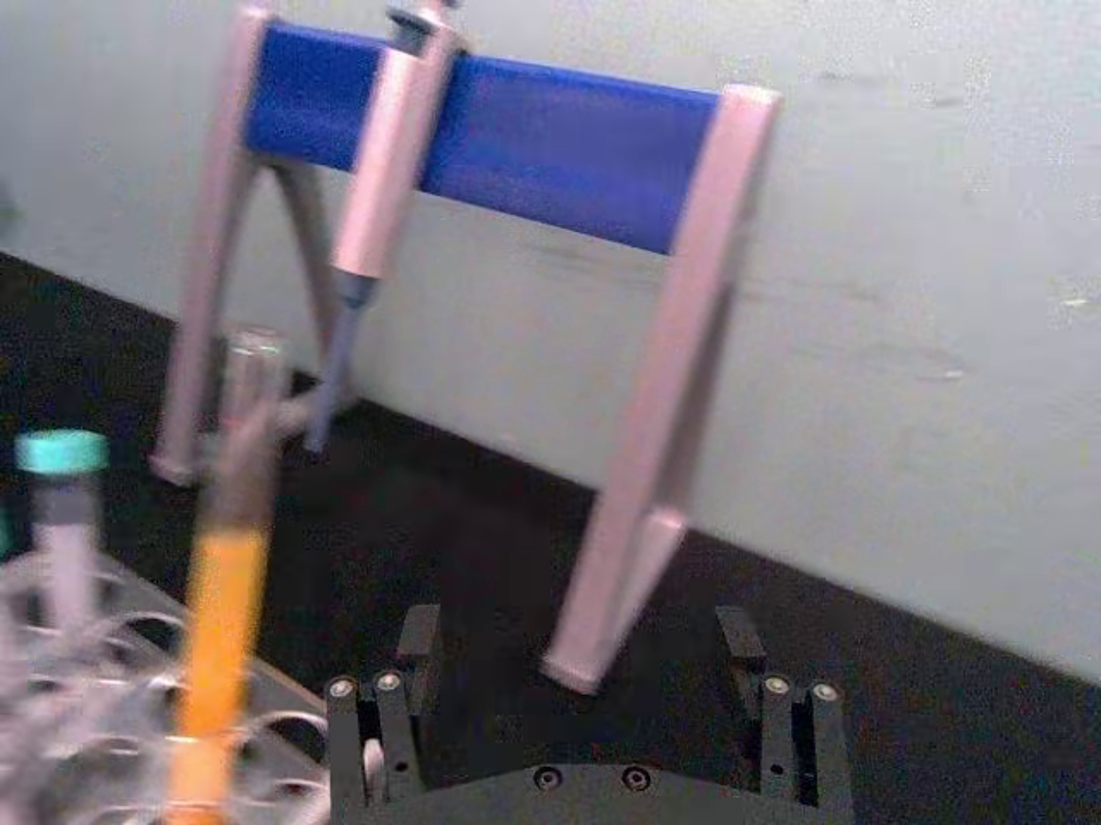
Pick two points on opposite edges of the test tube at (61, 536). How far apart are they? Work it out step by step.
Actual size ≈ 7.2 cm
Edge pixels: (61, 430), (61, 631)
Size in the image = 631 − 430 = 201 px
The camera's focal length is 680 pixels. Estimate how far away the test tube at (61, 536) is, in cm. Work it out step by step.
Depth = focal length × actual size / size in the image = 680 × 7.2 / 201 = 24.4 cm
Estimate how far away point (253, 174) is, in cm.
38.8
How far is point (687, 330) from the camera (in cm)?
28.3
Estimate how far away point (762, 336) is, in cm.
40.8
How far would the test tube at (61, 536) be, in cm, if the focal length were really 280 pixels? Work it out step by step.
Depth = focal length × actual size / size in the image = 280 × 7.2 / 201 = 10.0 cm
